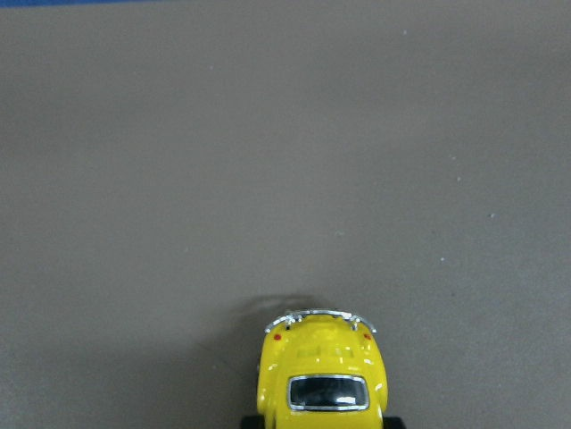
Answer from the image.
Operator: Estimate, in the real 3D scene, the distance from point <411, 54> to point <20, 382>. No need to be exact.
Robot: 236 mm
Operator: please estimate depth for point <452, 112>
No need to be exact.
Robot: 204 mm
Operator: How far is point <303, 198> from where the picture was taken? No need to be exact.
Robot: 194 mm
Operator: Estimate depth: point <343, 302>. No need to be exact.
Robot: 190 mm
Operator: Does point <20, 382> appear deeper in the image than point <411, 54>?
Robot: nope
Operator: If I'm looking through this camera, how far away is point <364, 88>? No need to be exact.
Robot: 203 mm
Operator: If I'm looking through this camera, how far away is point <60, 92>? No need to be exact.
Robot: 193 mm
